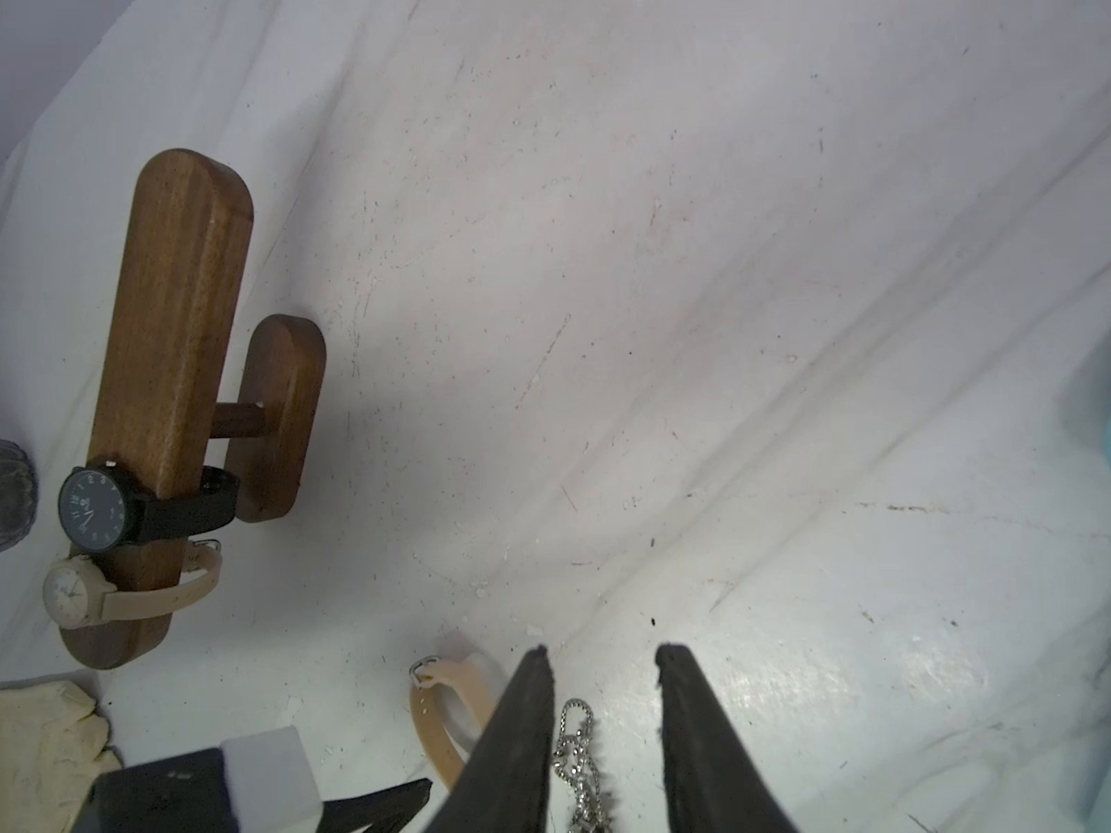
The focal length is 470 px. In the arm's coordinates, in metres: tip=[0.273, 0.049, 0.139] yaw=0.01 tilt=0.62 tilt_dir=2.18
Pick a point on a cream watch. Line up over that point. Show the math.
Cream watch: pixel (73, 591)
Spot straight below the gripper: (709, 537)
Error right in the picture ≈ -0.297 m
Error up in the picture ≈ -0.033 m
Picture right, in the arm's axes = (cos(yaw), sin(yaw)) = (cos(0.01), sin(0.01)) = (1.000, 0.010)
Picture up, in the arm's axes = (-sin(yaw), cos(yaw)) = (-0.010, 1.000)
Move = error right × picture right + error up × picture up = -0.297 × (1.000, 0.010) + (-0.033) × (-0.010, 1.000) = (-0.297, -0.036) m
Goal = tip + move = (0.273, 0.049) + (-0.297, -0.036) = (-0.024, 0.013) m
Length of the move = √((-0.297)² + (-0.036)²) = 0.299 m
Lined up before the move (within 0.02 m)? 0.299 ≥ 0.02, so no
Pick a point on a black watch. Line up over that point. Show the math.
Black watch: pixel (95, 508)
Spot straight below the gripper: (709, 537)
Error right in the picture ≈ -0.285 m
Error up in the picture ≈ 0.006 m
Picture right, in the arm's axes = (cos(yaw), sin(yaw)) = (cos(0.01), sin(0.01)) = (1.000, 0.010)
Picture up, in the arm's axes = (-sin(yaw), cos(yaw)) = (-0.010, 1.000)
Move = error right × picture right + error up × picture up = -0.285 × (1.000, 0.010) + 0.006 × (-0.010, 1.000) = (-0.285, 0.003) m
Goal = tip + move = (0.273, 0.049) + (-0.285, 0.003) = (-0.012, 0.052) m
Length of the move = √((-0.285)² + 0.003²) = 0.285 m
Lined up before the move (within 0.02 m)? 0.285 ≥ 0.02, so no
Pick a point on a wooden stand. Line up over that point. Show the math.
Wooden stand: pixel (174, 346)
Spot straight below the gripper: (709, 537)
Error right in the picture ≈ -0.244 m
Error up in the picture ≈ 0.080 m
Picture right, in the arm's axes = (cos(yaw), sin(yaw)) = (cos(0.01), sin(0.01)) = (1.000, 0.010)
Picture up, in the arm's axes = (-sin(yaw), cos(yaw)) = (-0.010, 1.000)
Move = error right × picture right + error up × picture up = -0.244 × (1.000, 0.010) + 0.080 × (-0.010, 1.000) = (-0.245, 0.078) m
Goal = tip + move = (0.273, 0.049) + (-0.245, 0.078) = (0.028, 0.127) m
Length of the move = √((-0.245)² + 0.078²) = 0.257 m
Lined up before the move (within 0.02 m)? 0.257 ≥ 0.02, so no
